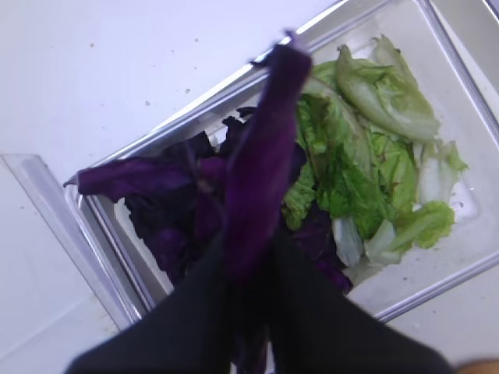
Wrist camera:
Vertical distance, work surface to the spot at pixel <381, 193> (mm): 19
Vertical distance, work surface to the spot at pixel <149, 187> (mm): 38
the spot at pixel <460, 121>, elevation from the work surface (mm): 0
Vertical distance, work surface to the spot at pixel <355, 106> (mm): 20
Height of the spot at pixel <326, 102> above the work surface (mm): 33
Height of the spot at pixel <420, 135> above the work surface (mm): 25
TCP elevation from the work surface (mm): 111
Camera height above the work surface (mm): 232
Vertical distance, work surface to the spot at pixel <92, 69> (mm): 0
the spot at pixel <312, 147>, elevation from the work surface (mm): 24
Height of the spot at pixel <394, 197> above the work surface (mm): 17
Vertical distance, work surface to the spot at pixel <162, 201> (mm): 36
